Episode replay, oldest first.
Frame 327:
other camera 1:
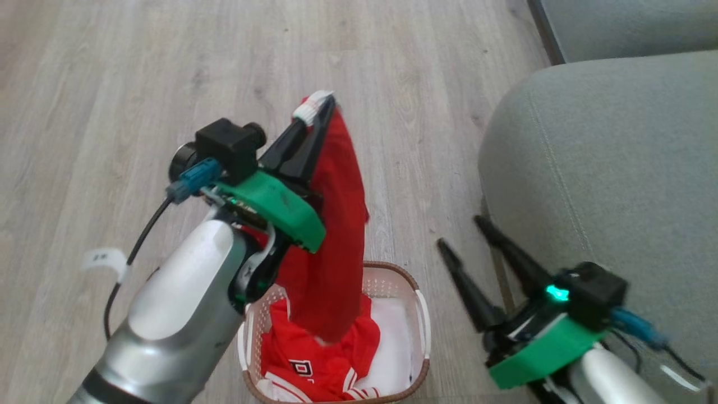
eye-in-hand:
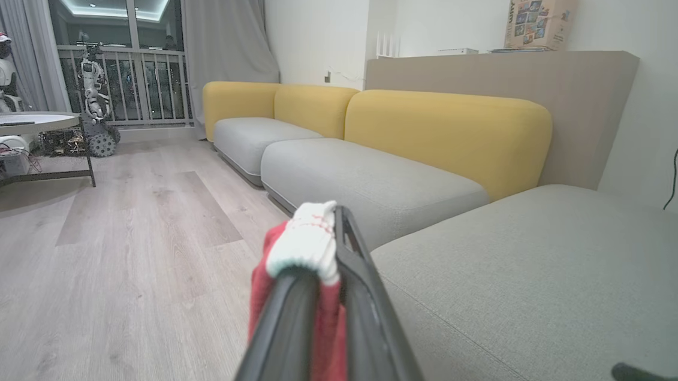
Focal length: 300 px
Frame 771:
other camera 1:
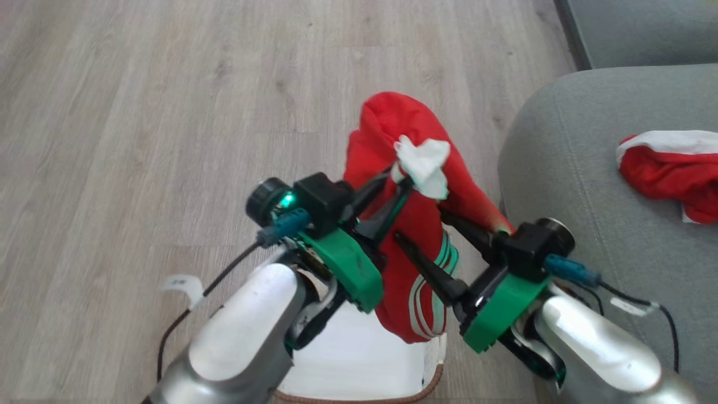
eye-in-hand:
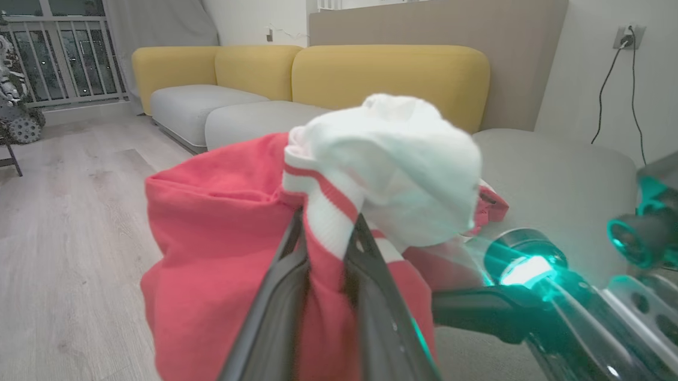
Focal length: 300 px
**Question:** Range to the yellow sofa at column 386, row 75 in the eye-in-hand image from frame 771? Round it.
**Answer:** 1.3 metres

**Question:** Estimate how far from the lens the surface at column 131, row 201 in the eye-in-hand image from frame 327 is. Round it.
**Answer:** 1.6 metres

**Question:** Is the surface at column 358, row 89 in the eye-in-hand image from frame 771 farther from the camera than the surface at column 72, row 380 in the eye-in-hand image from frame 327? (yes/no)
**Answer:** yes

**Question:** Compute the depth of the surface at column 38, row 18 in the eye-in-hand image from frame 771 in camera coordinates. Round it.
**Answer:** 2.4 metres

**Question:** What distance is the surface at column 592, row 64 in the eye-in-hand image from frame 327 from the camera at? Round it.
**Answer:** 1.1 metres

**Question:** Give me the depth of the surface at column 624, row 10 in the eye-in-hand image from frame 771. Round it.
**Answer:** 1.1 metres

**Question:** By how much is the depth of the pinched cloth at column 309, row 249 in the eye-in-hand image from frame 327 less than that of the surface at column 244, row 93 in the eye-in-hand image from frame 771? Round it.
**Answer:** 1.9 metres

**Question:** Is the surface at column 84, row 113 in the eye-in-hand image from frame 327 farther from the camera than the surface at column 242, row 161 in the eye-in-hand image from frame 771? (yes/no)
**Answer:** yes

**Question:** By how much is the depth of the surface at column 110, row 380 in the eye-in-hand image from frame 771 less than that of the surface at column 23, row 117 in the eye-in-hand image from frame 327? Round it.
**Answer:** 0.9 metres

